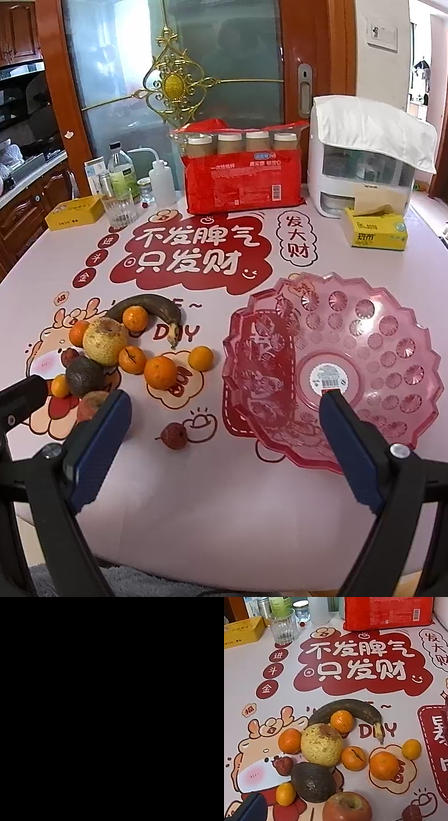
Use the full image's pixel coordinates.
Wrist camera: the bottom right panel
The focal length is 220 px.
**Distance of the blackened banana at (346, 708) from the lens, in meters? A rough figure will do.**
0.40 meters.

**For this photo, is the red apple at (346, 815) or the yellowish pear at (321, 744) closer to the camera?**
The red apple.

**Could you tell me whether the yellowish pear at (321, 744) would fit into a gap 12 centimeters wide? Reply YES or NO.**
YES.

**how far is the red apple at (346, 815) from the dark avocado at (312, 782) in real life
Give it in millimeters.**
71 millimeters.

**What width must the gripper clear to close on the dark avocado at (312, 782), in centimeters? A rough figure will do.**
6 centimeters.

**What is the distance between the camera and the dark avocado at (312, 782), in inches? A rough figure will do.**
12 inches.

